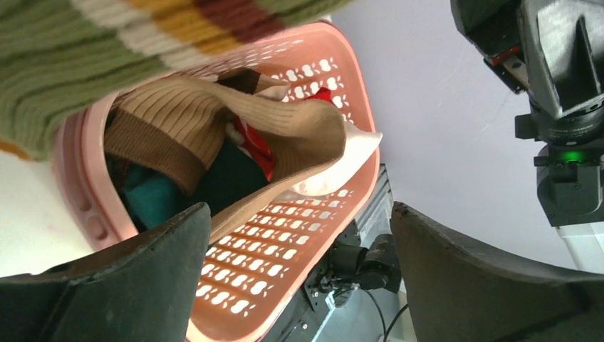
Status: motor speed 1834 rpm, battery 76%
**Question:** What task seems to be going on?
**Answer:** Handling laundry with a basket

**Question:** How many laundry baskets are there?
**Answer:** One

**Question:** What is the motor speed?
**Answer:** 1834 rpm

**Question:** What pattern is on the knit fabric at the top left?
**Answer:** Stripes

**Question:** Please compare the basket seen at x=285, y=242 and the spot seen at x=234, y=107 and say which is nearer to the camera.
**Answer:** The closer one is the spot seen at x=234, y=107.

